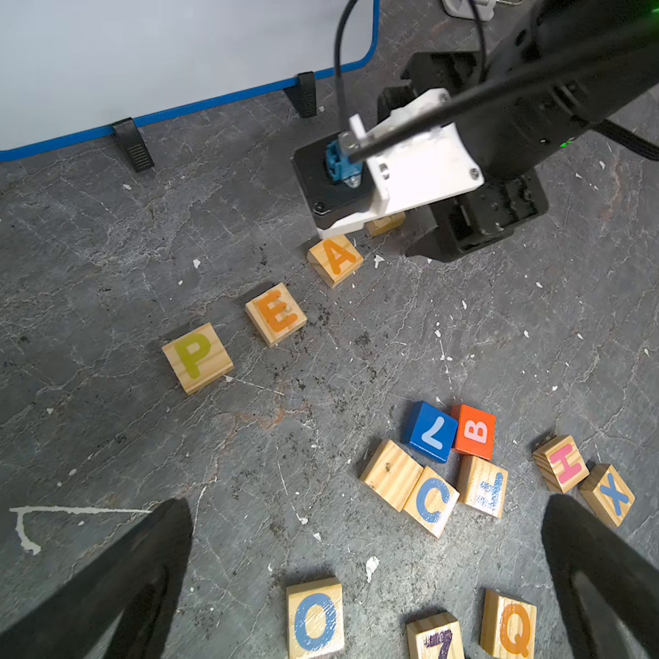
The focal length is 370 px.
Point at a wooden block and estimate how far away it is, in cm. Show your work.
Position in the image: (199, 358)
Edges: (185, 334), (211, 381)
Apparent size = sqrt((211 - 185)^2 + (381 - 334)^2) = 54 px
Physical size ≈ 3.1 cm
Distance from the camera = focal length * physical size / apparent size = 370 * 3.1 / 54 = 21.2 cm
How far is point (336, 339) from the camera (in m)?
0.265
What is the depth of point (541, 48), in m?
0.149
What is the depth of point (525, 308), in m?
0.326
